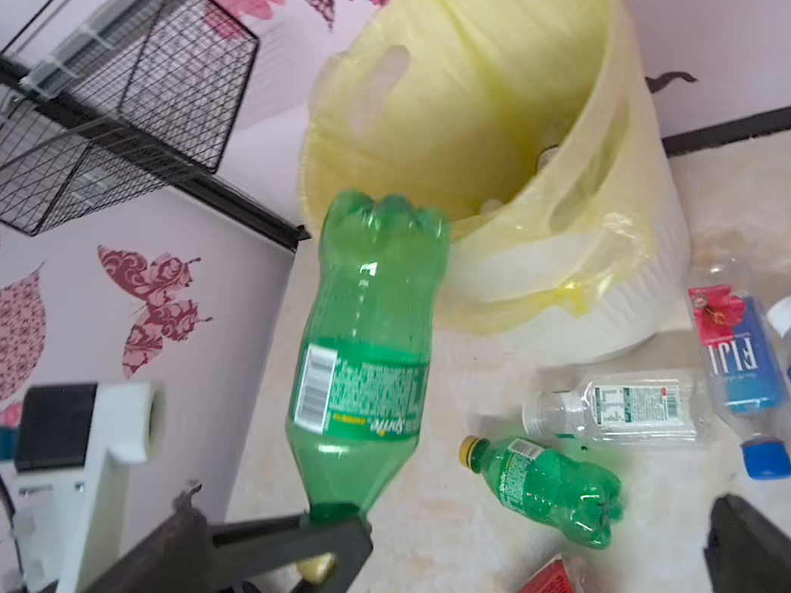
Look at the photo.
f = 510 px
Q: Check whether the width of the green bottle near column 354, row 415 is under 1.4 inches. (Y/N)
A: N
Q: camera to the green bottle near column 354, row 415 distance pls
In inches, please.
A: 8.2 inches
